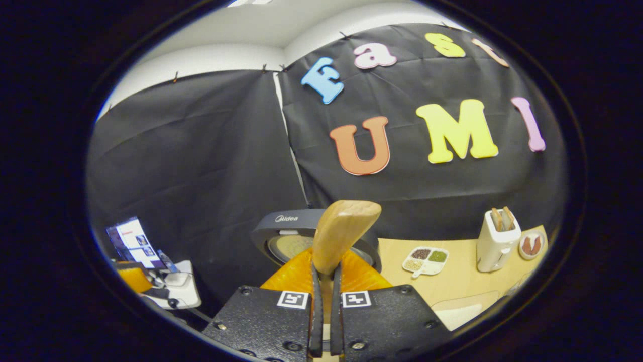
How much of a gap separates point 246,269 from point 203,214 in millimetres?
538

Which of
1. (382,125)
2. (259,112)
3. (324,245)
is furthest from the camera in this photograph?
(259,112)

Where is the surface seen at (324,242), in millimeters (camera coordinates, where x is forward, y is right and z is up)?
(91, 1, -40)

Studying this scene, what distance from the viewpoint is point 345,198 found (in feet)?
2.963

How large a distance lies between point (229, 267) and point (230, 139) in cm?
100.2

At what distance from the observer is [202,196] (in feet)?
2.703

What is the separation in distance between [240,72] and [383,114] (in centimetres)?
111.9

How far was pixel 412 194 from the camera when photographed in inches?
26.74

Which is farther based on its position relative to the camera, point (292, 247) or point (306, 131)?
point (306, 131)

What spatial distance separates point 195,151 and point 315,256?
42.59 inches

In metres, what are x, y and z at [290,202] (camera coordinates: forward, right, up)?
(0.991, -0.210, -0.129)

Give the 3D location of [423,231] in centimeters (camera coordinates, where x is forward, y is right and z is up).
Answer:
(66.1, 49.4, -26.6)

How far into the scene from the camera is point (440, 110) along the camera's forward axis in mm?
519

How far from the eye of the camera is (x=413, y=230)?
69.4 cm

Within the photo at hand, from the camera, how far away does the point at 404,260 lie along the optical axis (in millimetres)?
500

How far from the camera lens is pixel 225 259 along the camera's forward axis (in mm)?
851

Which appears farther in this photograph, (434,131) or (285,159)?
(285,159)

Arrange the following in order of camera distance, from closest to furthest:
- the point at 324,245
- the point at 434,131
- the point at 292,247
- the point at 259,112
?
the point at 324,245 → the point at 292,247 → the point at 434,131 → the point at 259,112

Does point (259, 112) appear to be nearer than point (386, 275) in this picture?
No

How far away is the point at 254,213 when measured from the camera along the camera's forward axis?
948mm

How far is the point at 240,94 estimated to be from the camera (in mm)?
869

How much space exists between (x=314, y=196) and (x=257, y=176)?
0.384 metres

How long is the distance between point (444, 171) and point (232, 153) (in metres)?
1.204
